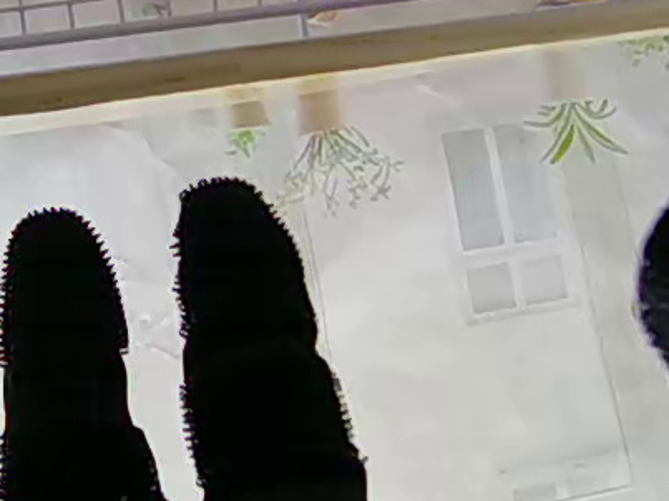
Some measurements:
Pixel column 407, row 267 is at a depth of 75.7 cm.
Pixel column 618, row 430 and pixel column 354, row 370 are 21.9 cm apart.
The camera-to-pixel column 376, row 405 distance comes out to 74.6 cm.
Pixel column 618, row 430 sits 81.3 cm from the camera.
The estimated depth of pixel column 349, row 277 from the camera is 74.1 cm.
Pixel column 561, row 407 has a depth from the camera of 79.7 cm.
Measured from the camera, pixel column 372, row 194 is 74.9 cm away.
